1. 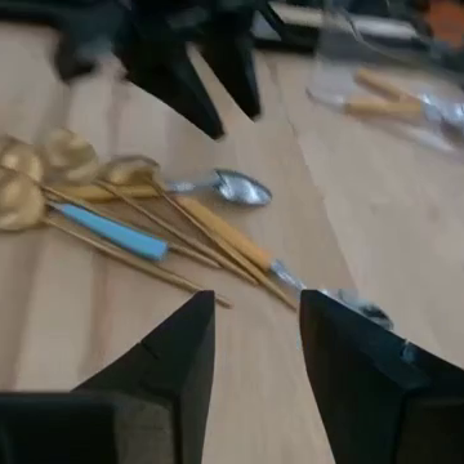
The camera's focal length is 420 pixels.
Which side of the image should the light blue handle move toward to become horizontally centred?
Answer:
Right.
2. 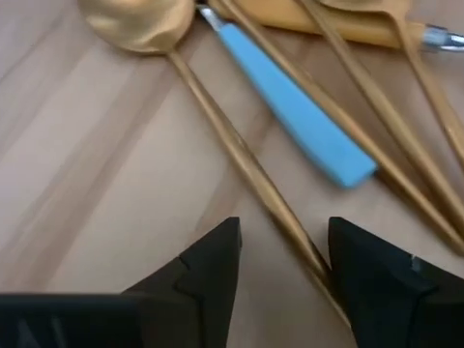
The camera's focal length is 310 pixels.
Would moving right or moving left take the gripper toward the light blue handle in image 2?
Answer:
Right.
